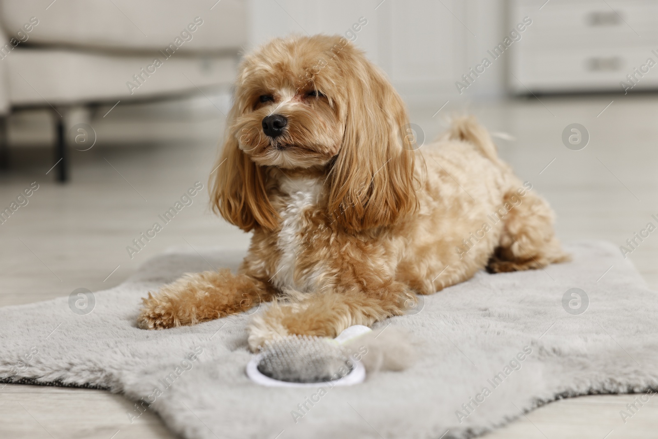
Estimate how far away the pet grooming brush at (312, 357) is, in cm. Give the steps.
Opposite edges: (246, 370), (361, 361)
Actual size parallel to the image plane ≈ 9.1 cm
Size in the image = √((361 − 246)² + (370 − 361)²) = 115 px
Focal length ≈ 1660 px
Distance from the camera = focal length × actual size ÷ size in the image = 1660 × 9.1 ÷ 115 = 131.4 cm
